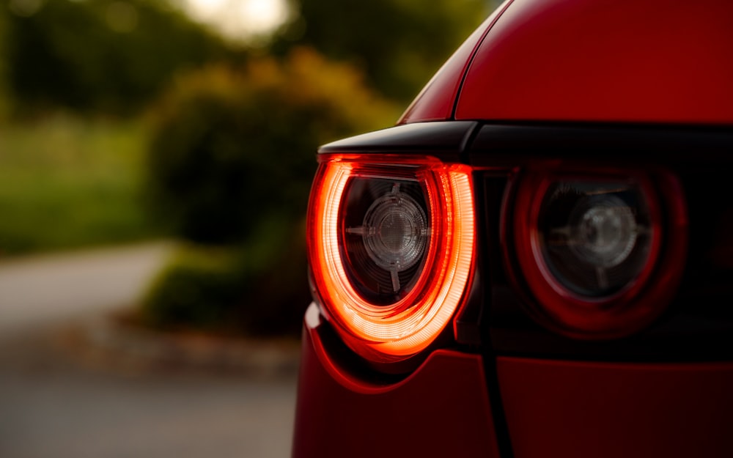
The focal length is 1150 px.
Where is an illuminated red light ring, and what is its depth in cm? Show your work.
Position in the image: (433, 278)
Opposite edges: (371, 360), (420, 159)
Size in the image = √((420 - 371)² + (360 - 159)²) = 207 px
Actual size ≈ 13.6 cm
Distance = focal length × actual size / size in the image = 1150 × 13.6 / 207 = 75.6 cm
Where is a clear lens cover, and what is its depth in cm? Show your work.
Position in the image: (385, 236)
Opposite edges: (385, 179), (385, 303)
Size in the image = 303 - 179 = 124 px
Actual size ≈ 8.3 cm
Distance = focal length × actual size / size in the image = 1150 × 8.3 / 124 = 77.0 cm
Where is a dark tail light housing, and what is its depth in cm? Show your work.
Position in the image: (595, 247)
Opposite edges: (504, 223), (682, 269)
Size in the image = √((682 - 504)² + (269 - 223)²) = 184 px
Actual size ≈ 10.9 cm
Distance = focal length × actual size / size in the image = 1150 × 10.9 / 184 = 68.1 cm
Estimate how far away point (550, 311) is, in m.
0.694
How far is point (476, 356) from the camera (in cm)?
70.9
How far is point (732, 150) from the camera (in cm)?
66.8
